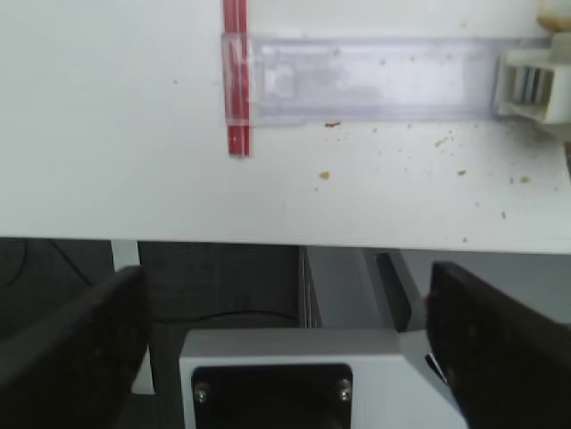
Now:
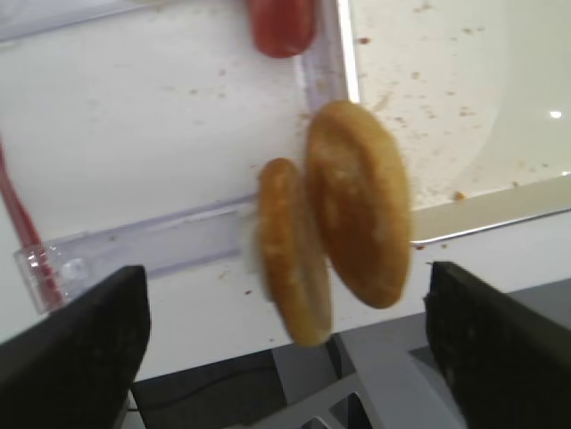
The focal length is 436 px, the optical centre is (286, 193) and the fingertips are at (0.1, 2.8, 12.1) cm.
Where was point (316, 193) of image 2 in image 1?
out of view
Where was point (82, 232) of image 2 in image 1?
[300, 32]
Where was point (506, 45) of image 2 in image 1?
out of view
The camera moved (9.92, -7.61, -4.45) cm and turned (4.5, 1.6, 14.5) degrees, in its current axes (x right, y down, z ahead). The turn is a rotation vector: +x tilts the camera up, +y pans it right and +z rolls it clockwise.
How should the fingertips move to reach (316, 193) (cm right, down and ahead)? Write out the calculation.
Match in image 1: out of view, so can't triangulate
Depth by eye ≈ 21.1 cm
Right of the camera = (x - centre x) · depth / focal length = (316 - 286) · 21.1 / 436 = 1.5 cm
Down from the camera = (y - centre y) · depth / focal length = (193 - 193) · 21.1 / 436 = 0.0 cm
Offset = (right, down, depth) - fingertips = (1.5, 0.0, 21.1) - (0.1, 2.8, 12.1) = (1.4, -2.8, 9.0) cm
Is that point where the fingertips would close? no
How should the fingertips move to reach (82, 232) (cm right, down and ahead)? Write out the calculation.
Match in image 1: (300, 32)
Lens distortion: small
Without the rotation = (300, 32) rotated by (-4.5, -1.6, -14.5) degrees = (252, 73)
Shift in x = 252 - 82 = 170 px
Pixels from centre = 252 - 286 = -34 px
Depth = (focal length · move right - pixels from centre · move ahead) / shift = (436 · 9.92 - (-34) · (-4.45)) / 170 = (4325.12 - 151.3) / 170 = 4173.82 / 170 = 24.6 cm
Right of the camera = (x - centre x) · depth / focal length = (82 - 286) · 24.6 / 436 = -11.5 cm
Down from the camera = (y - centre y) · depth / focal length = (232 - 193) · 24.6 / 436 = 2.2 cm
Offset = (right, down, depth) - fingertips = (-11.5, 2.2, 24.6) - (0.1, 2.8, 12.1) = (-11.6, -0.6, 12.5) cm
Is that point where the fingertips would close? no
